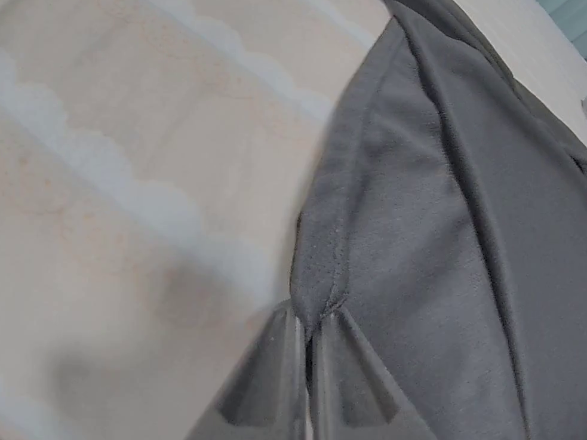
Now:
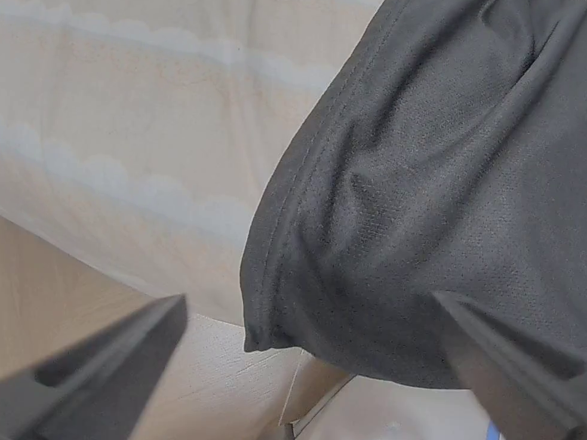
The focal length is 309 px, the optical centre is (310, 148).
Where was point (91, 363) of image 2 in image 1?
on the gripper
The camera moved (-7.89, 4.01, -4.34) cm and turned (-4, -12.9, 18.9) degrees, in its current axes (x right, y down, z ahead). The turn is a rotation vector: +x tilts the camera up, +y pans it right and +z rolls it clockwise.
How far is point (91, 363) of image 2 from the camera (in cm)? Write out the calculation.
In image 1: it moves with the camera, so can't triangulate
Estimated depth ≈ 5.4 cm
